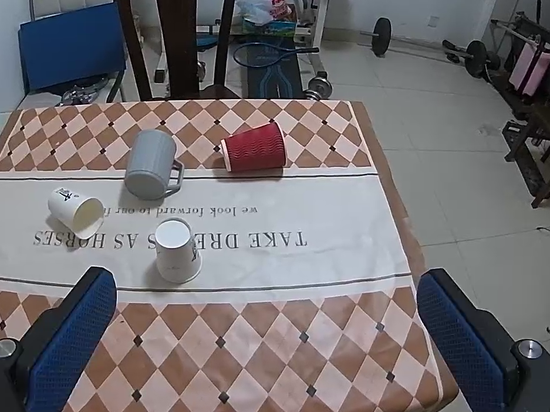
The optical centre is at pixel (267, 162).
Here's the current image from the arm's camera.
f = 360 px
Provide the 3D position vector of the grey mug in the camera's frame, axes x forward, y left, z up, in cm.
(58.0, 18.7, 0.5)
